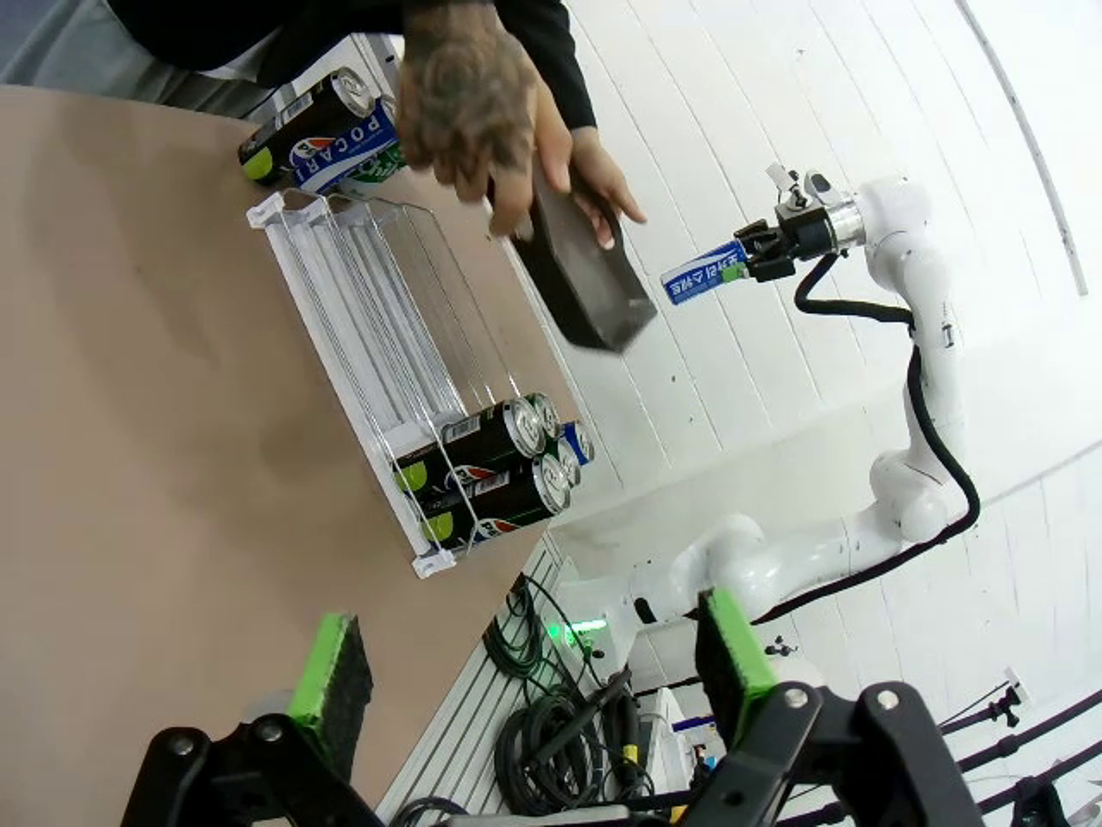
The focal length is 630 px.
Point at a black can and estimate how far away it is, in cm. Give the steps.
Location: (488, 443)
Edges: (397, 482), (539, 421)
Size in the image = √((539 − 397)² + (482 − 421)²) = 155 px
Physical size ≈ 14.1 cm
Distance from the camera = focal length × physical size ÷ size in the image = 630 × 14.1 ÷ 155 = 57.3 cm
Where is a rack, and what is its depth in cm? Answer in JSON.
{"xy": [376, 283], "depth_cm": 66.9}
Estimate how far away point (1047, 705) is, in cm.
225.6
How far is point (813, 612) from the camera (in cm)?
236.3
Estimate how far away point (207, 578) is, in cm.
34.9
